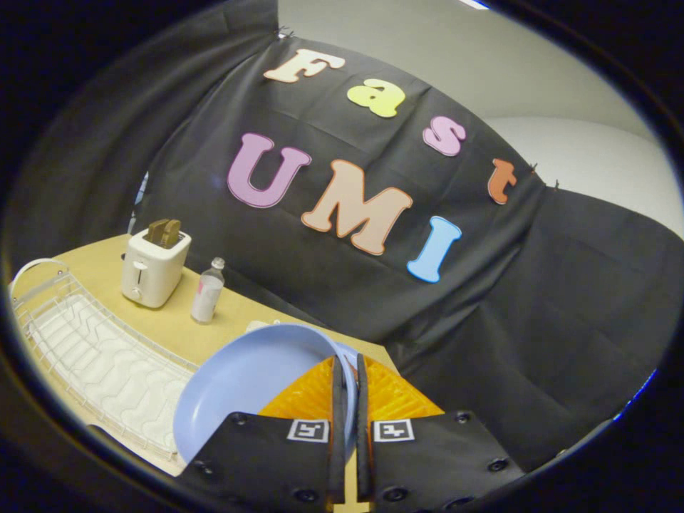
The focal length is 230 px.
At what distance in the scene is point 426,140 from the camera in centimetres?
86.9

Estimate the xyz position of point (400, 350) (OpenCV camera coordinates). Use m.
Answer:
(0.266, 0.496, 0.977)

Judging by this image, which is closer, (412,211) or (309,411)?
(309,411)

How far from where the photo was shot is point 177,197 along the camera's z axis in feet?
2.512

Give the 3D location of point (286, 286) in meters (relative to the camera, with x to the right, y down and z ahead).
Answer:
(-0.220, 0.134, 0.891)

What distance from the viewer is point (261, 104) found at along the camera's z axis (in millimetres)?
742

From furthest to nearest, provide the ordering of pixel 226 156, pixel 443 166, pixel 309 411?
pixel 443 166
pixel 226 156
pixel 309 411

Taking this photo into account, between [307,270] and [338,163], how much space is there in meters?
0.486

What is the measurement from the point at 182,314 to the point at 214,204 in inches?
20.28

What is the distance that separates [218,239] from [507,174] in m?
1.431

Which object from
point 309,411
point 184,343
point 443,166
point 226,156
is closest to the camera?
point 309,411

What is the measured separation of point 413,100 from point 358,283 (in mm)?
1018

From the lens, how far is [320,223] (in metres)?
0.862

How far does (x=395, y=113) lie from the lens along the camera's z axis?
833 millimetres

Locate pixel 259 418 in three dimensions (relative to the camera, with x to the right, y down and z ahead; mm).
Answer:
(-31, 68, 62)

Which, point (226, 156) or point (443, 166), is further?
point (443, 166)

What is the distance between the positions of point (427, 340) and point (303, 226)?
79.4cm

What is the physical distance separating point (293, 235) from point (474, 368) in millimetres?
1049

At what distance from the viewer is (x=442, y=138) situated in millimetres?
878

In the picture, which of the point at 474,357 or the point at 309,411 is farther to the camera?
the point at 474,357

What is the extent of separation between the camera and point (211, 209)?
0.802 metres

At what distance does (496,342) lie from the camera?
2.750 ft

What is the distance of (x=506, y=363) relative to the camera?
2.431 ft
